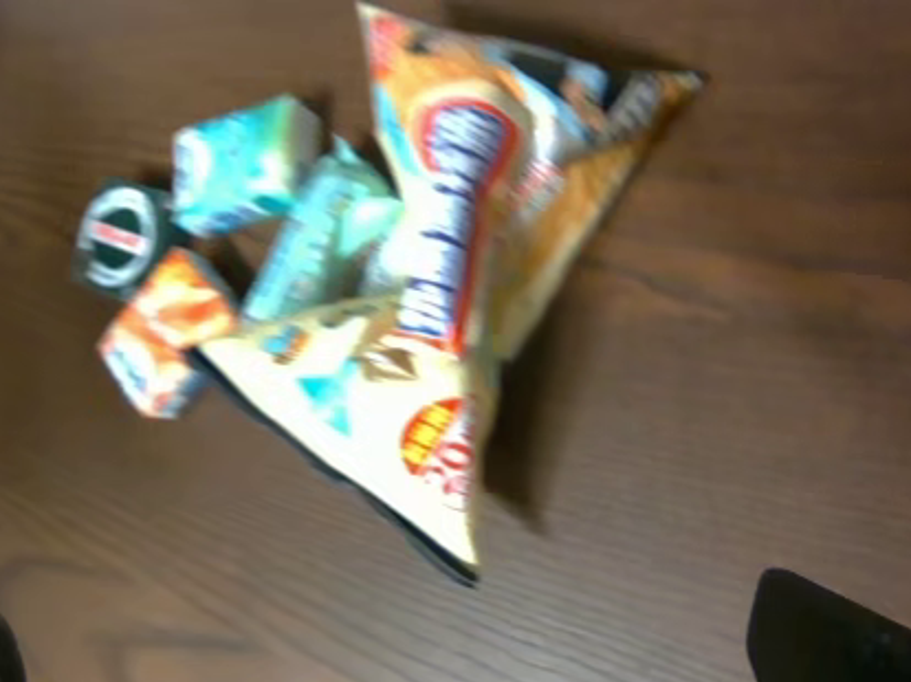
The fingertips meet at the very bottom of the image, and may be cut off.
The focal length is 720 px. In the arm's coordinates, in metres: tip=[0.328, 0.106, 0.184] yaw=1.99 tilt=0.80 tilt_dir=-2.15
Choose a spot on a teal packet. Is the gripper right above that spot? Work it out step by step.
Teal packet: pixel (245, 152)
Where the gripper would land: (625, 589)
Error right in the image ≈ -0.153 m
Error up in the image ≈ 0.198 m
Image right, in the arm's axes = (cos(yaw), sin(yaw)) = (cos(1.99), sin(1.99)) = (-0.407, 0.913)
Image up, in the arm's axes = (-sin(yaw), cos(yaw)) = (-0.913, -0.407)
Move = error right × image right + error up × image up = -0.153 × (-0.407, 0.913) + 0.198 × (-0.913, -0.407) = (-0.119, -0.220) m
New position = tip + move = (0.328, 0.106) + (-0.119, -0.220) = (0.209, -0.114) m
Length of the move = √((-0.119)² + (-0.220)²) = 0.250 m
Lined up (within 0.02 m)? 0.250 ≥ 0.02, so no
